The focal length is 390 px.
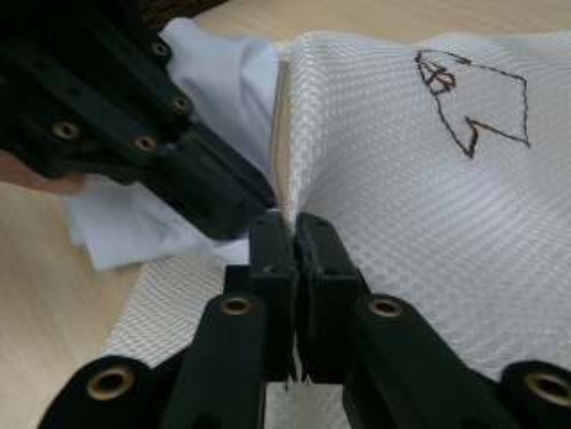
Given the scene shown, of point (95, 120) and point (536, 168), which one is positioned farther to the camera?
point (536, 168)

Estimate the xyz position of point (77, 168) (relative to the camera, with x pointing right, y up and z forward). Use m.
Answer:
(-0.065, 0.014, 0.115)

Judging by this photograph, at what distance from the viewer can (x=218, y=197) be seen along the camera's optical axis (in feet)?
0.43

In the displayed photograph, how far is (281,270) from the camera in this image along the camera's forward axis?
78 mm

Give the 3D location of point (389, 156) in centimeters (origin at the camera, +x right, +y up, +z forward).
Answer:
(4.3, 2.4, 16.5)

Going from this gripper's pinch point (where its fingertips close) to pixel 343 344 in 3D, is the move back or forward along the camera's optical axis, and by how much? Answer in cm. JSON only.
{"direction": "back", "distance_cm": 3.7}

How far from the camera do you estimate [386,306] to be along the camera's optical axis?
71 mm

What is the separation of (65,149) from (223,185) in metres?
0.05

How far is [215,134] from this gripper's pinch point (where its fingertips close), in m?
0.05

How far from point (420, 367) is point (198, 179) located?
0.325ft

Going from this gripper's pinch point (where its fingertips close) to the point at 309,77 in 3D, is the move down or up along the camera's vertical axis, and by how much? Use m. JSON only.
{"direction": "up", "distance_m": 0.049}

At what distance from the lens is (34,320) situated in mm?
195

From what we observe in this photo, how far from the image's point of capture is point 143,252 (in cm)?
20.5

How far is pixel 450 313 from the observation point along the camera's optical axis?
14.7 centimetres

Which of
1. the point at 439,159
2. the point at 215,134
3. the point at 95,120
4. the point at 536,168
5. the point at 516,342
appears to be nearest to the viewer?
the point at 95,120

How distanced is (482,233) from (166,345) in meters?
0.15

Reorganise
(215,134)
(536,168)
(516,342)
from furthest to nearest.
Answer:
1. (536,168)
2. (516,342)
3. (215,134)

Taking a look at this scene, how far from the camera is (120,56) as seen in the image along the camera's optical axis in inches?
4.99

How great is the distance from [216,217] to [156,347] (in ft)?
0.26

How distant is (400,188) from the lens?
0.17 m

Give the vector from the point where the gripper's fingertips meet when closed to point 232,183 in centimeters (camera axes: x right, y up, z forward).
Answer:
(-1.7, 1.7, 2.1)

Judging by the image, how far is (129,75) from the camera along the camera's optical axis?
129 mm

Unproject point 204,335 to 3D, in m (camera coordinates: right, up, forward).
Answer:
(-0.013, -0.019, 0.061)

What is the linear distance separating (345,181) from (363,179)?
0.038 feet

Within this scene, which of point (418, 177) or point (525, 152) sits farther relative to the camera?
point (525, 152)

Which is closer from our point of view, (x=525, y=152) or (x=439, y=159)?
(x=439, y=159)

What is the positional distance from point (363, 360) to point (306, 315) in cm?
2.0
